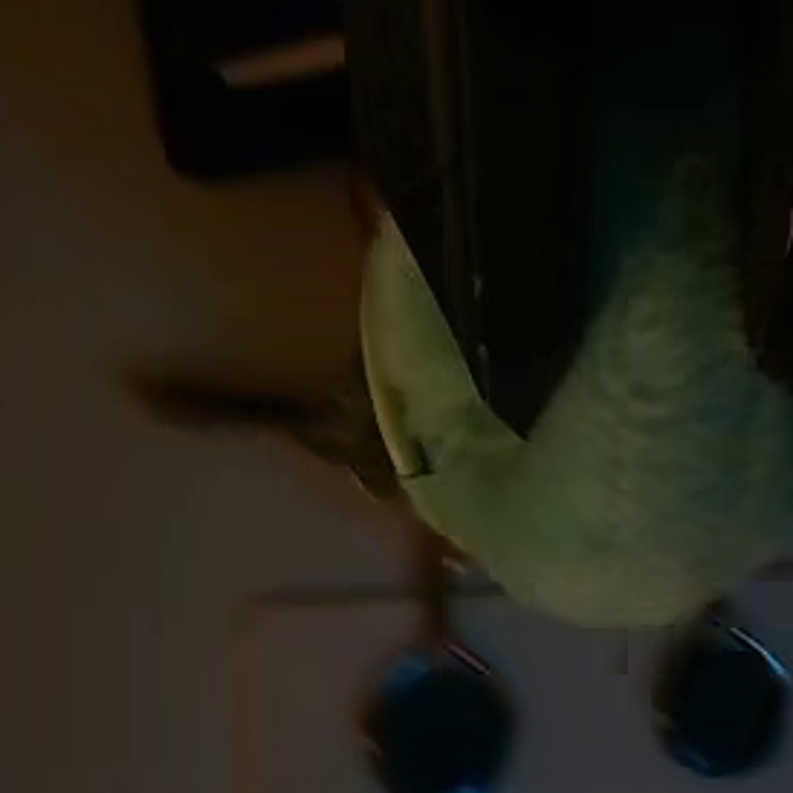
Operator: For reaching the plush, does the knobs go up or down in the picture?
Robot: up
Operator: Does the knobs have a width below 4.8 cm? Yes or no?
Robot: yes
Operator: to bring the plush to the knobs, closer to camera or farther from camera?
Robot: farther
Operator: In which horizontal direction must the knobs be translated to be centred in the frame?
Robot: left
